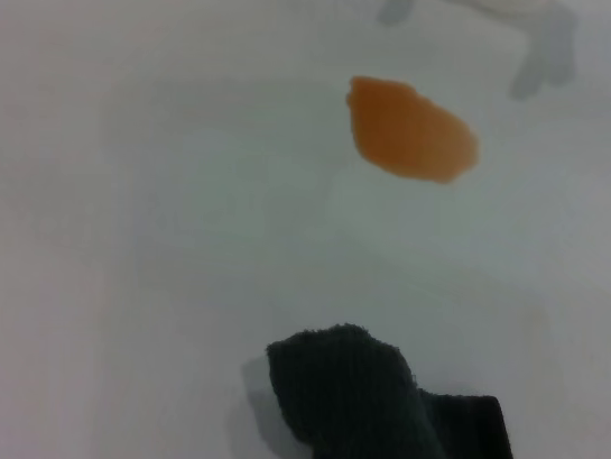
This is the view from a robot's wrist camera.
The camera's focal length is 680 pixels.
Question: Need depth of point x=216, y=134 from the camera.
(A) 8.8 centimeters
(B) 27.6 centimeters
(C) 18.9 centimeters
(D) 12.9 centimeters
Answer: B

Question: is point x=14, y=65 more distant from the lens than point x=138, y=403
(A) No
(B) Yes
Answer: B

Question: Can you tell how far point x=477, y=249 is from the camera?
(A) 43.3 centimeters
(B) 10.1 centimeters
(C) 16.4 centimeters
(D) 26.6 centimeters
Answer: D

